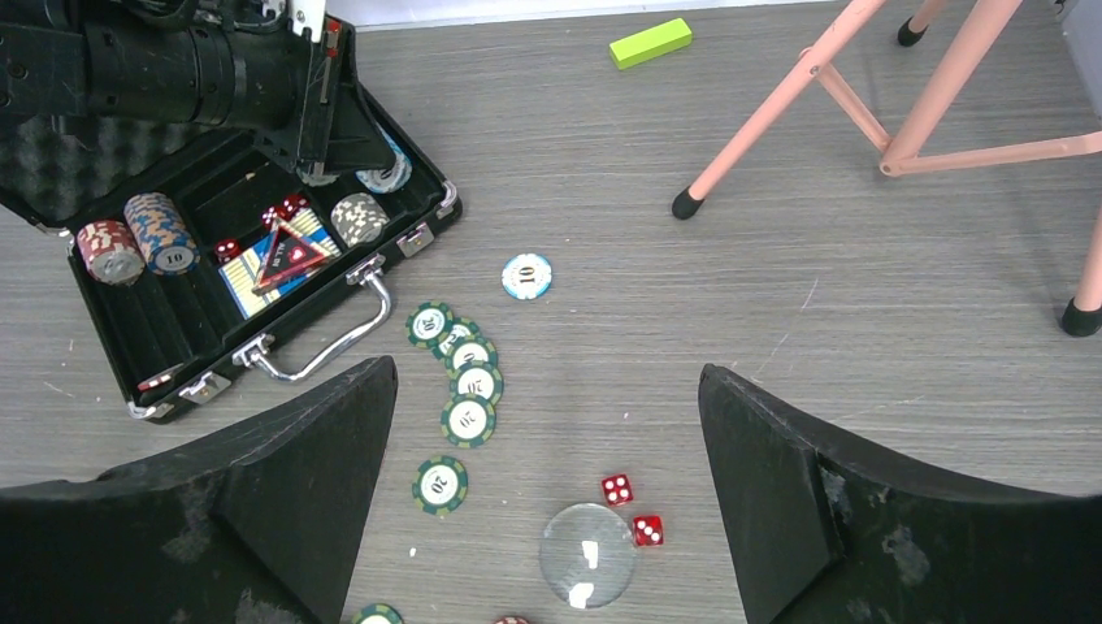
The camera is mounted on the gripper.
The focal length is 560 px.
- How long is the red chip roll at (112, 260) in actual size? Tell me briefly.
- Best guess, 57 mm.
- Depth estimate for the red die at (614, 486), please. Answer in a sentence.
- I'd say 369 mm.
- Camera-to-red chip roll at (112, 260) range? Tell me briefly.
- Maybe 471 mm.
